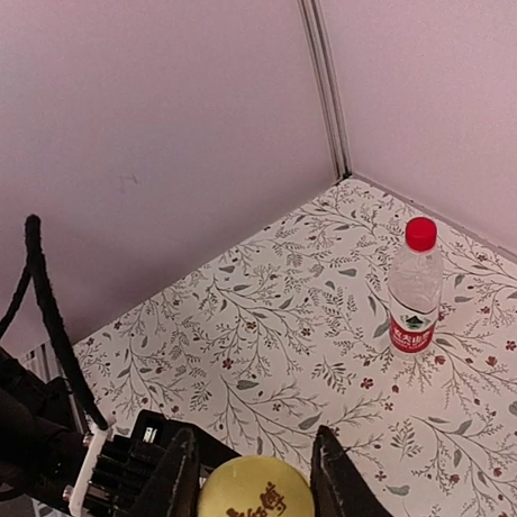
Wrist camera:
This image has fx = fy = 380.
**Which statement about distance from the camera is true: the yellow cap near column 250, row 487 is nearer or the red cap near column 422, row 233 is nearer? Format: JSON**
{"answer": "the yellow cap is nearer"}

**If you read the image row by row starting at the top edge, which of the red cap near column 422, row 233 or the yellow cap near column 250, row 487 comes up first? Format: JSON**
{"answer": "the red cap"}

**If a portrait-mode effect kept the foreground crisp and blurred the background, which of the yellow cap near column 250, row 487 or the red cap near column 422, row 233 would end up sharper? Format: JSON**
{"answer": "the yellow cap"}

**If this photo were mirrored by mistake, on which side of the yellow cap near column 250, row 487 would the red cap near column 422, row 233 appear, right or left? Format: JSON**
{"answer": "left"}

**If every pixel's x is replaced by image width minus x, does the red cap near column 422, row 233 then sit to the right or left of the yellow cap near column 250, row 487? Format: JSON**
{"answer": "left"}

